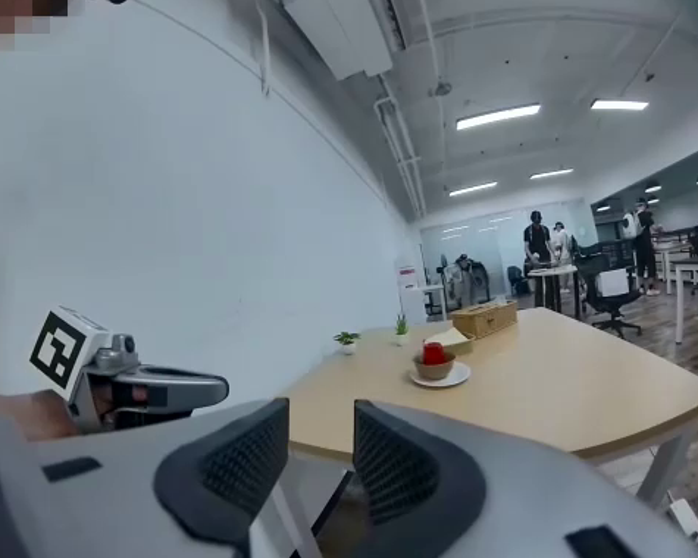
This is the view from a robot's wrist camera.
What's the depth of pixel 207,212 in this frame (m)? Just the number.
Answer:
0.543
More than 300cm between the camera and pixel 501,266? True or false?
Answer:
true
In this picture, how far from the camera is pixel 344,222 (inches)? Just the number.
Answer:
61.3
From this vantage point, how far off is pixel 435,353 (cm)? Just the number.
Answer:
54.7
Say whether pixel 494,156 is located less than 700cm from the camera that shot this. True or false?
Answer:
true
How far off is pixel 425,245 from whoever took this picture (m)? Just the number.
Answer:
5.522
